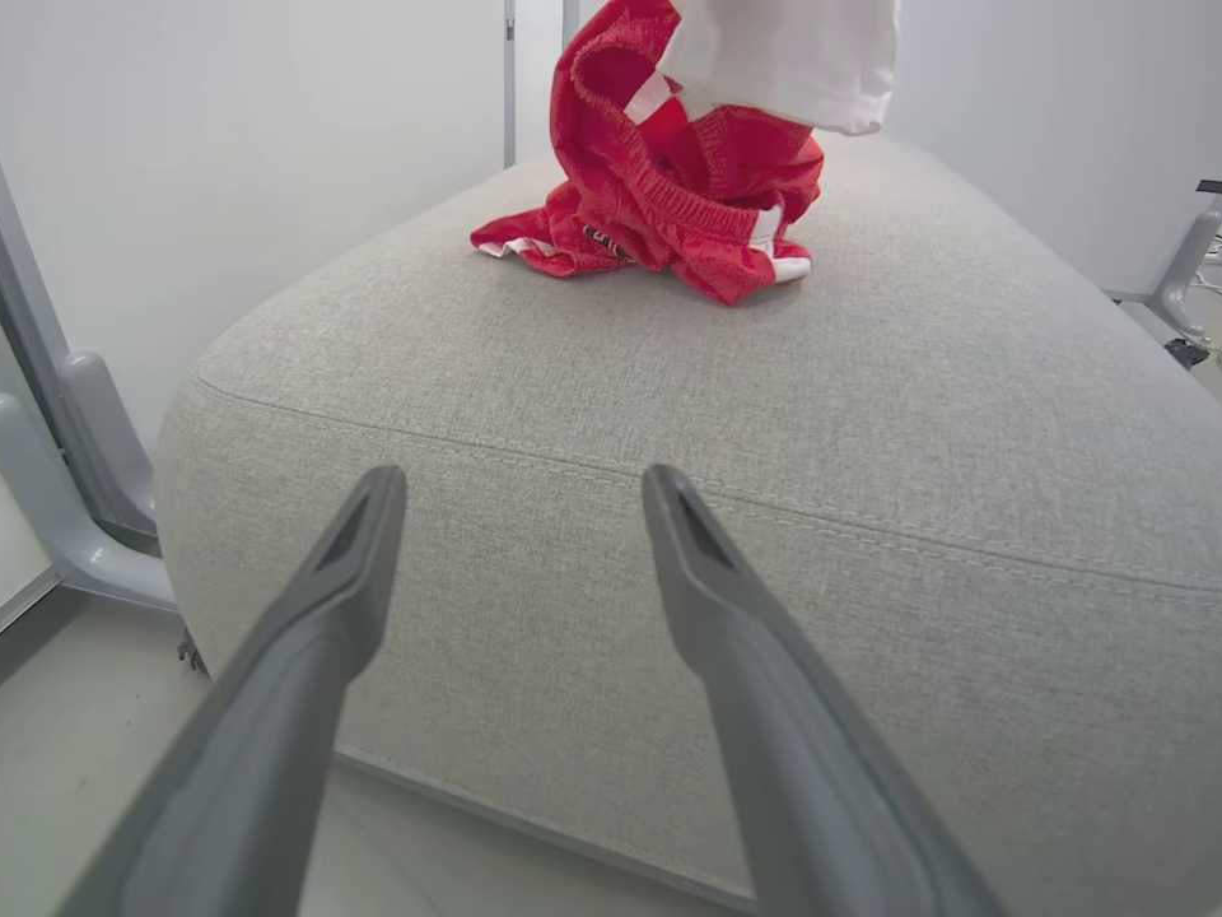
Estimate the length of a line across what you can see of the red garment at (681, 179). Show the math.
Real size ≈ 12.6 cm
Edges: (551, 113), (784, 231)
Apparent size = √((784 - 551)² + (231 - 113)²) = 261 px
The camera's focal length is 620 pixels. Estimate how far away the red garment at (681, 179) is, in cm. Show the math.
Distance from the camera = focal length · real size / apparent size = 620 · 12.6 / 261 = 29.9 cm
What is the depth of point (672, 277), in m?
0.327
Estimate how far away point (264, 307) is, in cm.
36.6
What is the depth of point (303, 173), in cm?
77.0
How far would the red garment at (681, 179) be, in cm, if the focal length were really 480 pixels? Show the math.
Distance from the camera = focal length · real size / apparent size = 480 · 12.6 / 261 = 23.2 cm
